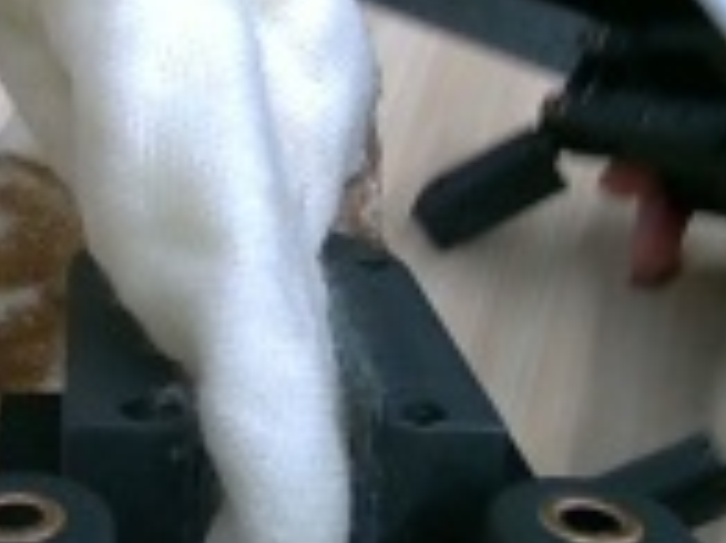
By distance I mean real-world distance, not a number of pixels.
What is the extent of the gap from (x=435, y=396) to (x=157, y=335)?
0.067 ft

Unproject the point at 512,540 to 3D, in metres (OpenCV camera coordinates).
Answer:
(0.008, 0.016, 0.075)

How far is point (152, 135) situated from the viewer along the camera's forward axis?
0.084 metres

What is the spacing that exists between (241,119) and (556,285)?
28.3 cm

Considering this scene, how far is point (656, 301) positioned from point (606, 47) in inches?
3.07

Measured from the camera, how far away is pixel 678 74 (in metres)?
0.326

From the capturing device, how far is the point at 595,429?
328 millimetres

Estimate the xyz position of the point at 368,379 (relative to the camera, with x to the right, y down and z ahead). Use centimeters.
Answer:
(0.0, 0.8, 8.8)

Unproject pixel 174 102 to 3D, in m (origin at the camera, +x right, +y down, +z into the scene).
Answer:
(-0.013, -0.012, 0.084)

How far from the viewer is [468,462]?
84mm

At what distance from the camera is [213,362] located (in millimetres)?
84

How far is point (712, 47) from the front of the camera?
31.5cm

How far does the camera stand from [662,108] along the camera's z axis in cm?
32.2

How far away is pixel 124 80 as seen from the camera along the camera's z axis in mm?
84

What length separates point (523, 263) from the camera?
36.2 cm
